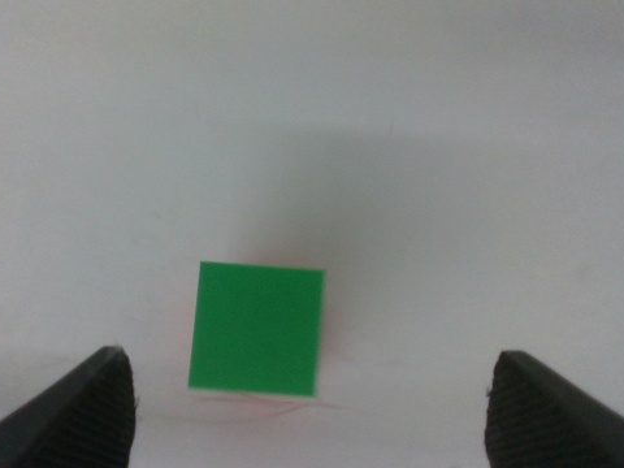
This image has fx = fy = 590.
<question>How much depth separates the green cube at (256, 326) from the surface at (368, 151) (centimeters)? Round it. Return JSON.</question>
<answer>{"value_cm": 12}</answer>
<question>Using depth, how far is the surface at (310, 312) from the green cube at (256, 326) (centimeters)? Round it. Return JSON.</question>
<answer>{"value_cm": 2}</answer>
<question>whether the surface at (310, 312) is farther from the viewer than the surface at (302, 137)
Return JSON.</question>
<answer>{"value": false}</answer>
